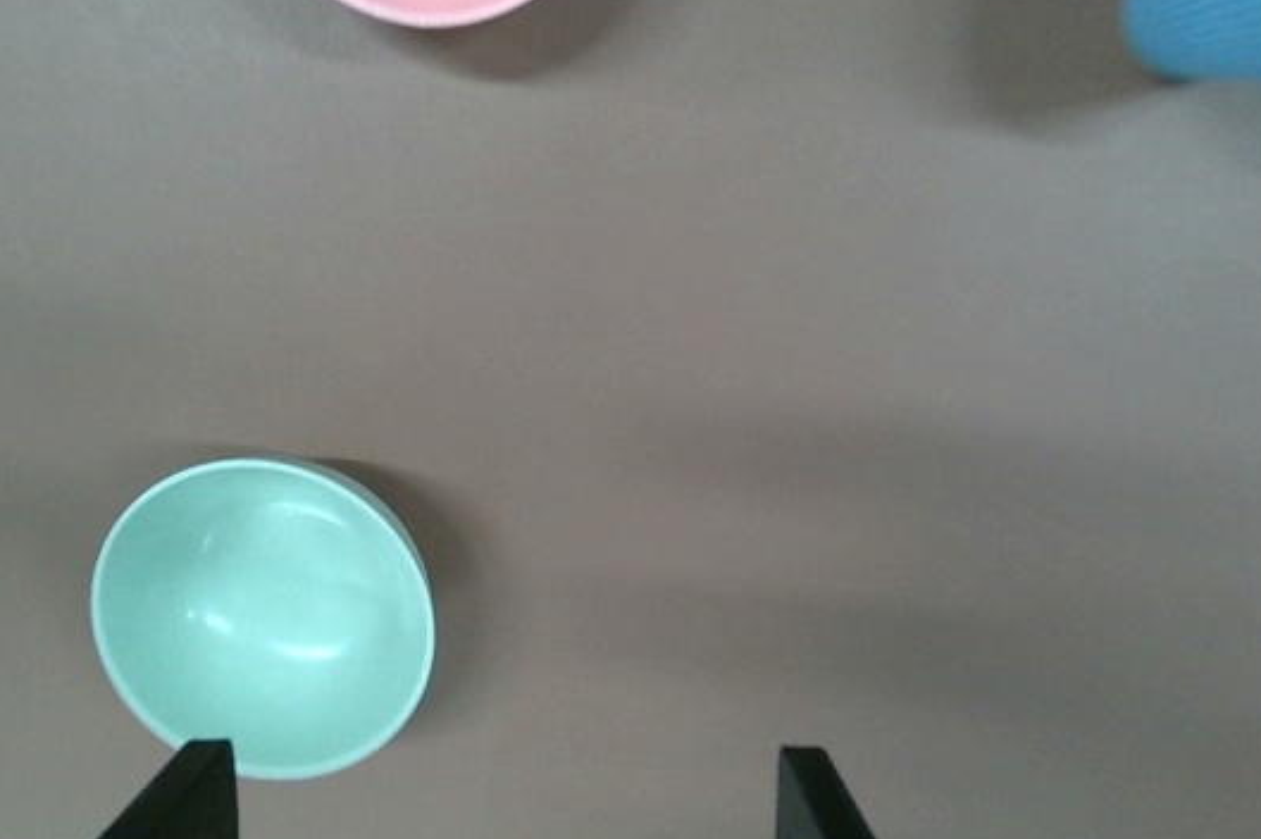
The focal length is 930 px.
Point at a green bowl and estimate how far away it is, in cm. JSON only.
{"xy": [261, 587], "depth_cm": 40.9}
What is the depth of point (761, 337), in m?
0.380
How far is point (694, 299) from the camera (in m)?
0.377
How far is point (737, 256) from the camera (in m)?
0.373
